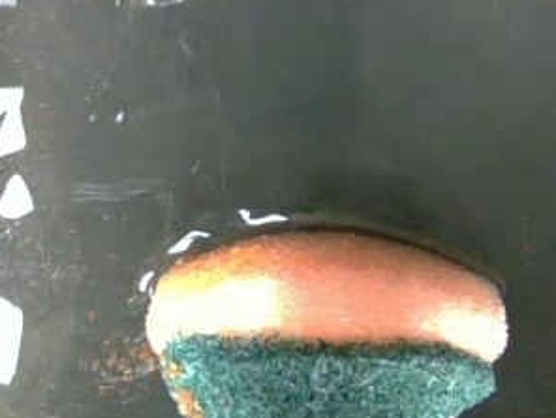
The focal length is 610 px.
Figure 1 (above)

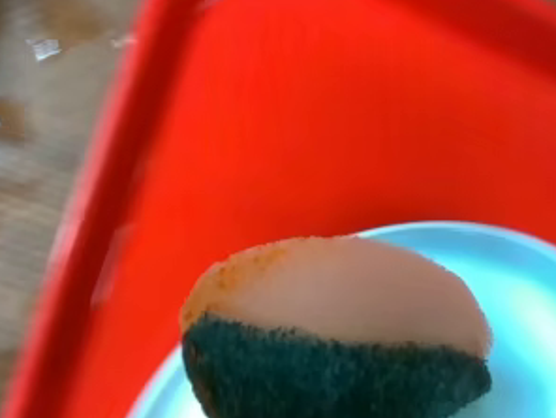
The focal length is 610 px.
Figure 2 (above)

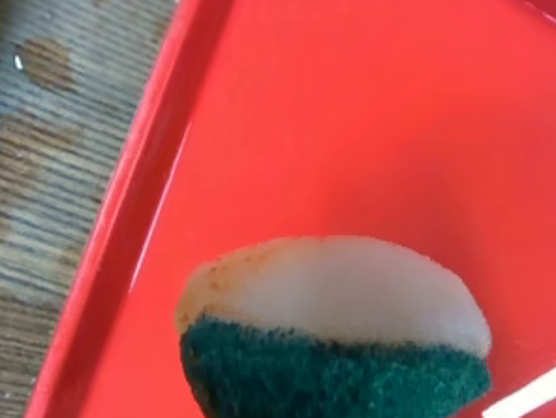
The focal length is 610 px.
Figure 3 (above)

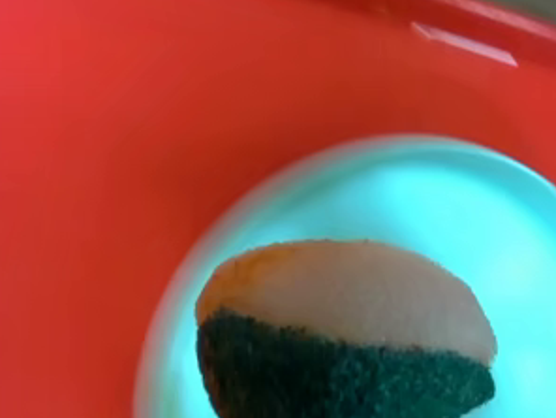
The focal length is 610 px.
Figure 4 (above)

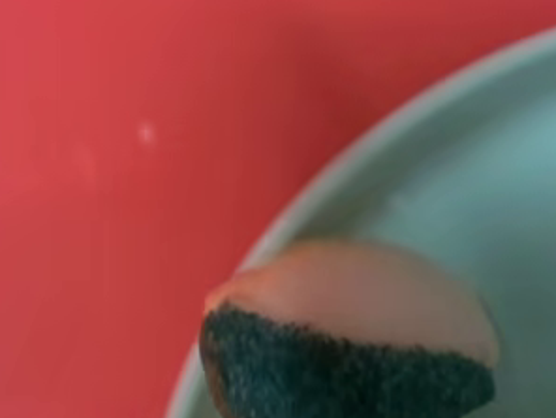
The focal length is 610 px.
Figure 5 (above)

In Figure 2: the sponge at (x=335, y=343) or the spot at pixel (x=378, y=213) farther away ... spot at pixel (x=378, y=213)
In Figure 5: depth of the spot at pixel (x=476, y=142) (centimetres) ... 10.0
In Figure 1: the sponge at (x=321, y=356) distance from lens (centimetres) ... 7.3
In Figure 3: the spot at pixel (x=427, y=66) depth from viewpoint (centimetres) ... 18.1
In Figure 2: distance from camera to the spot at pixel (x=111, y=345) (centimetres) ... 16.9
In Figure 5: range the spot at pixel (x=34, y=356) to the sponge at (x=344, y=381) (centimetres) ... 6.7
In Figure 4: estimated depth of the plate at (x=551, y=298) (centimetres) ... 24.0
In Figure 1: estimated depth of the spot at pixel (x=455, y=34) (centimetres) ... 8.4
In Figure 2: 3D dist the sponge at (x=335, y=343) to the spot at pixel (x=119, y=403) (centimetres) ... 11.8
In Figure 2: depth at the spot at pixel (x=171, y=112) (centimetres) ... 17.3
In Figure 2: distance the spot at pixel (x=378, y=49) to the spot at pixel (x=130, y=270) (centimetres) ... 9.7
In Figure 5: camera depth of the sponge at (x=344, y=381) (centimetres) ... 7.0
